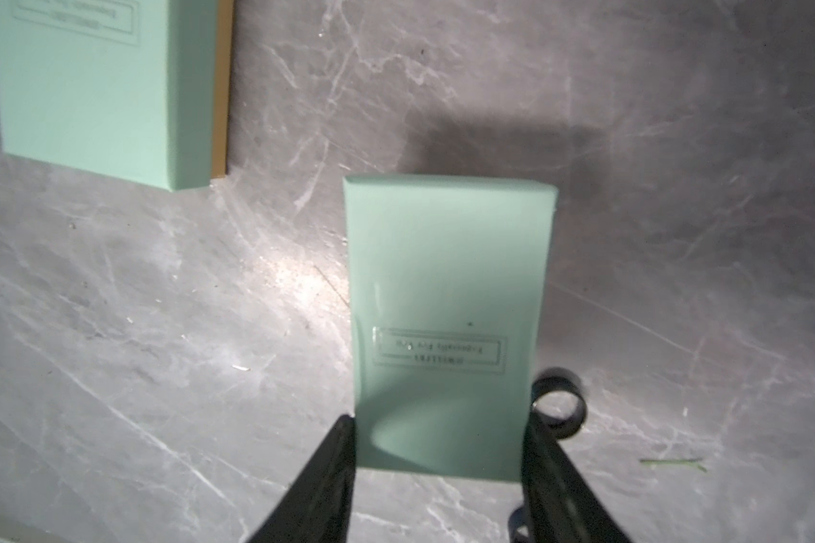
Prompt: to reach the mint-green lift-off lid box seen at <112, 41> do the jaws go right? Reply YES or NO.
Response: NO

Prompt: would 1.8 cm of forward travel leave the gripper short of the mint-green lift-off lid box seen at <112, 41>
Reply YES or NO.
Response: YES

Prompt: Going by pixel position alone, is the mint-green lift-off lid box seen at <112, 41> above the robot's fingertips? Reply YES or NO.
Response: YES.

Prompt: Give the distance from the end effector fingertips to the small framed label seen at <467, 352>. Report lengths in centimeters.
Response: Around 3.1 cm to the small framed label seen at <467, 352>.

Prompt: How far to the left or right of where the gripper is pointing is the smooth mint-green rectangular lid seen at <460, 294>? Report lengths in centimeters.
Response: It's 0.7 cm right.

